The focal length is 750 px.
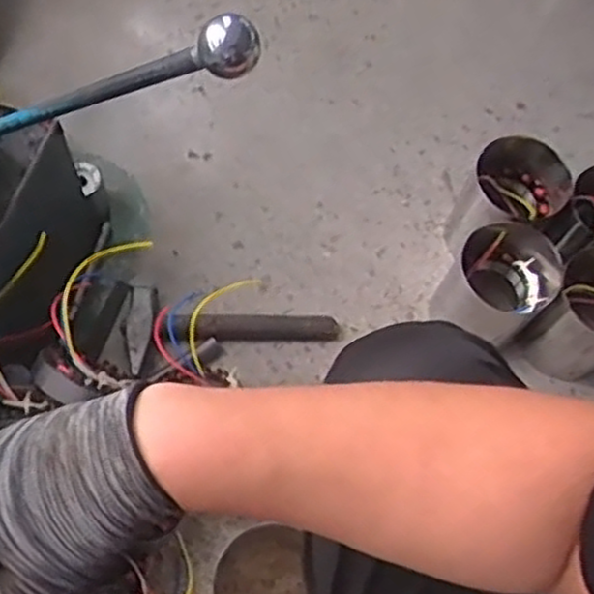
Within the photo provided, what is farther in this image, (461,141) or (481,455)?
(461,141)

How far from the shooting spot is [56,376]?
30.29 inches

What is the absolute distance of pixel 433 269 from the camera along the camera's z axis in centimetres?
106.4

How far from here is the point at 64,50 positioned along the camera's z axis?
46.84 inches

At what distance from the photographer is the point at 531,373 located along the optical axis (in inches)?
40.54

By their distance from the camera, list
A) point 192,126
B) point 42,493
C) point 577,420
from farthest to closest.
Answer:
point 192,126 > point 577,420 > point 42,493

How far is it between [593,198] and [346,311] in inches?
14.05

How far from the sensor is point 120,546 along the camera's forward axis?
0.36 m

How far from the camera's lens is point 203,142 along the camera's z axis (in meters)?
1.12

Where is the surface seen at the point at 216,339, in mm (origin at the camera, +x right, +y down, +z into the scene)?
(-106, 55, 984)

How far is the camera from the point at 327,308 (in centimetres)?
101.7

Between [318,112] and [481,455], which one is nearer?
[481,455]

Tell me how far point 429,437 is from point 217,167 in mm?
806

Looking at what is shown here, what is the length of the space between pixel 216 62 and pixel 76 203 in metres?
0.68

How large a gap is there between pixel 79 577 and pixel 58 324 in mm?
458

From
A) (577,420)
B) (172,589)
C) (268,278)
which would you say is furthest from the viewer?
(268,278)

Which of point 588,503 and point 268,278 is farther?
point 268,278

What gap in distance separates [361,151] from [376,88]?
0.370 ft

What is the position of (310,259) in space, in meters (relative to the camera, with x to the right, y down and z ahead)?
(0.018, -0.053, 1.062)

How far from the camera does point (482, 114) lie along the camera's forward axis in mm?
1170

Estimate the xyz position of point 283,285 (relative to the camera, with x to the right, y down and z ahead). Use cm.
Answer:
(-1.8, -1.5, 103.3)

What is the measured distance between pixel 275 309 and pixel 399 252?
0.647ft

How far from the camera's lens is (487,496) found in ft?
1.20
